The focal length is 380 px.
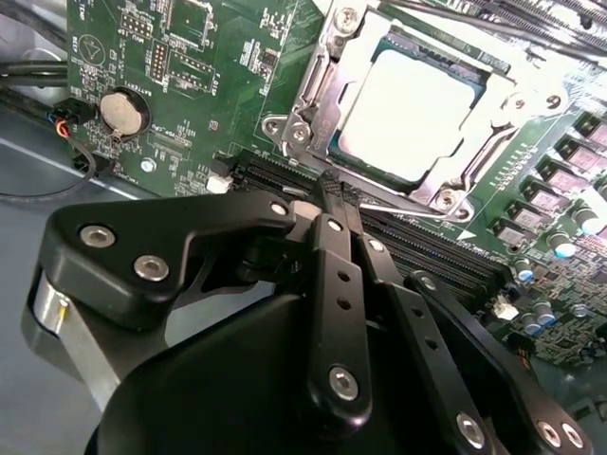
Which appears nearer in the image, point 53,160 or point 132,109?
point 132,109

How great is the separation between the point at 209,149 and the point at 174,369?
13.4 cm

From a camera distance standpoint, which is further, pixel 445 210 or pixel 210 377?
pixel 445 210

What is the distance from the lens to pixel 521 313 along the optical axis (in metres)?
0.20

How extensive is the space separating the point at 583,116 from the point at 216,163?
14.4 cm

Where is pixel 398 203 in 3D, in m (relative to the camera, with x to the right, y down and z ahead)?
(0.044, -0.010, 0.173)

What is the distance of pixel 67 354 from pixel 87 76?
0.462ft

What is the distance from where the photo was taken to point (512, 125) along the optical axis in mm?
141

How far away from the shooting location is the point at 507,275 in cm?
17.7

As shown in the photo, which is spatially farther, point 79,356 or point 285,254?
point 285,254

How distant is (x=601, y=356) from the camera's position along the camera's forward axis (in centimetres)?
19.6

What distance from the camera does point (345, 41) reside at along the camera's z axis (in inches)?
5.37

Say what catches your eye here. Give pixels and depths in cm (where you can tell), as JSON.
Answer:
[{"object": "cpu cover", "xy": [318, 91], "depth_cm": 14.7}, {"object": "thin wire lever", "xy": [402, 211]}, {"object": "green board", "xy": [218, 84], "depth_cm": 15.9}, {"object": "coin battery", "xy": [123, 113], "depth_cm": 16.8}]

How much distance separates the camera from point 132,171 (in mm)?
194

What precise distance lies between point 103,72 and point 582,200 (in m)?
0.21

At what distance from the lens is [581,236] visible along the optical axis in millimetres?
166

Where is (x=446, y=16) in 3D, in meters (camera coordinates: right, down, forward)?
(0.050, -0.072, 0.128)

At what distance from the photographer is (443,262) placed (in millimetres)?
186
